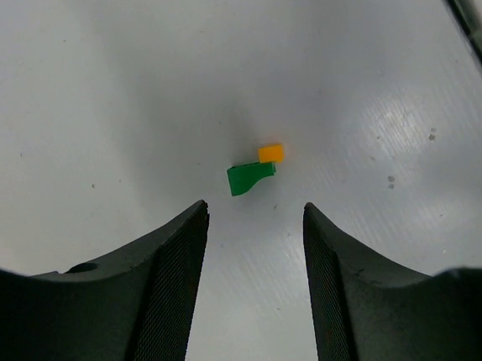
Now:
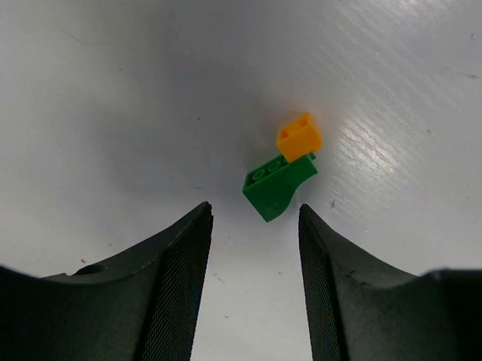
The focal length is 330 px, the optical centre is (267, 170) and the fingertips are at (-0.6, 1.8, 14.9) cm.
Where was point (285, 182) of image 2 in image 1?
[254, 174]
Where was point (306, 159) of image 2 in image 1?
[271, 164]
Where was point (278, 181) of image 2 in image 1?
[249, 172]
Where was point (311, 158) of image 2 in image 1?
[274, 165]
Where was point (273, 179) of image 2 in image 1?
[246, 169]
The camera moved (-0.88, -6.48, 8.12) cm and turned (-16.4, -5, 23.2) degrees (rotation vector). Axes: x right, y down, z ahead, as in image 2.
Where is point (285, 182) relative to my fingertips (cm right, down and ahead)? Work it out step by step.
Same point in image 1: (254, 174)
Lens distortion: small
With the camera's turn undone = (254, 174) rotated by (16.4, 5, -23.2) degrees = (266, 79)
Disparity in y = 79 - 182 = -103 px
Pixels from centre = 79 - 170 = -91 px
Depth = (focal length · move down - pixels from centre · move ahead) / disparity = (330 · (-6.48) - (-91) · 8.12) / (-103) = (-2138.4 - (-738.92)) / (-103) = -1399.48 / (-103) = 13.6 cm
Right of the camera = (x - centre x) · depth / focal length = (285 - 267) · 13.6 / 330 = 0.7 cm
Down from the camera = (y - centre y) · depth / focal length = (182 - 170) · 13.6 / 330 = 0.5 cm
From the fingertips = (right, down, depth) - fingertips = (0.7, 0.5, 13.6) - (-0.6, 1.8, 14.9) = (1.3, -1.3, -1.3) cm
Between the fingers? no
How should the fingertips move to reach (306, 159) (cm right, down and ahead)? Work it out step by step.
Same point in image 1: (271, 164)
Lens distortion: small
With the camera's turn undone = (271, 164) rotated by (16.4, 5, -23.2) degrees = (278, 62)
Disparity in y = 62 - 159 = -97 px
Pixels from centre = 62 - 170 = -108 px
Depth = (focal length · move down - pixels from centre · move ahead) / disparity = (330 · (-6.48) - (-108) · 8.12) / (-97) = (-2138.4 - (-876.96)) / (-97) = -1261.44 / (-97) = 13.0 cm
Right of the camera = (x - centre x) · depth / focal length = (306 - 267) · 13.0 / 330 = 1.5 cm
Down from the camera = (y - centre y) · depth / focal length = (159 - 170) · 13.0 / 330 = -0.4 cm
From the fingertips = (right, down, depth) - fingertips = (1.5, -0.4, 13.0) - (-0.6, 1.8, 14.9) = (2.1, -2.2, -1.9) cm
Between the fingers? no
